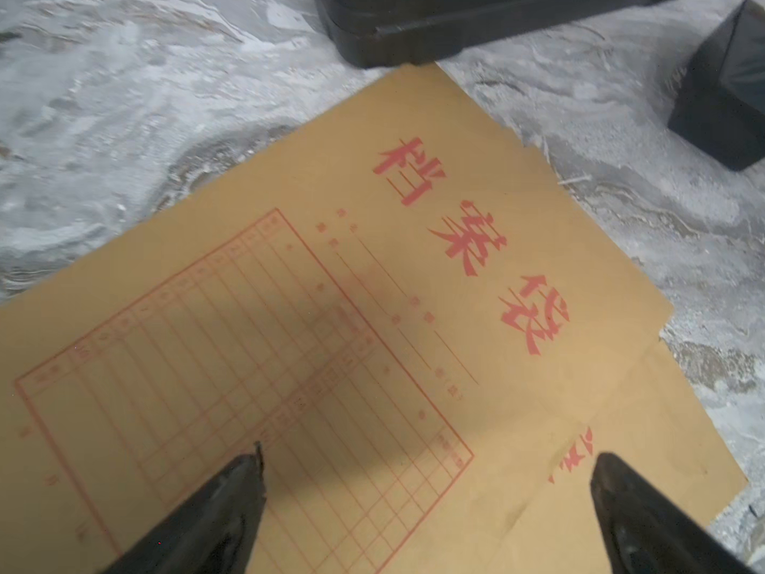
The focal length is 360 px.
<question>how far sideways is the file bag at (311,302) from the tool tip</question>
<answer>6.4 centimetres to the left.</answer>
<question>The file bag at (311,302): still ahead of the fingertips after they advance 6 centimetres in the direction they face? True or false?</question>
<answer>True.</answer>
